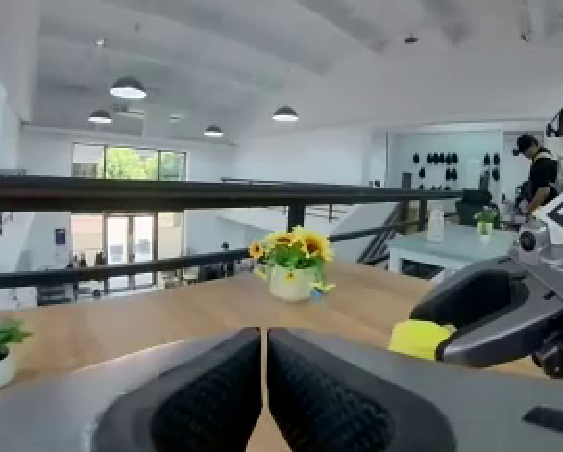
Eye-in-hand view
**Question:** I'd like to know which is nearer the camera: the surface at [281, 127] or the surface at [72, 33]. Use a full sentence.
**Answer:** Measured from the camera, the closer of the surface at [281, 127] and the surface at [72, 33] is the surface at [72, 33].

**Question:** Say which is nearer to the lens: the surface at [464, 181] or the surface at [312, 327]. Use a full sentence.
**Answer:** Of the surface at [312, 327] and the surface at [464, 181], the one nearer the lens is the surface at [312, 327].

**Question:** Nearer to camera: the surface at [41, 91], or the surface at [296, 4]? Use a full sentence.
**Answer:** For the surface at [41, 91] versus the surface at [296, 4], closer to the camera is the surface at [296, 4].

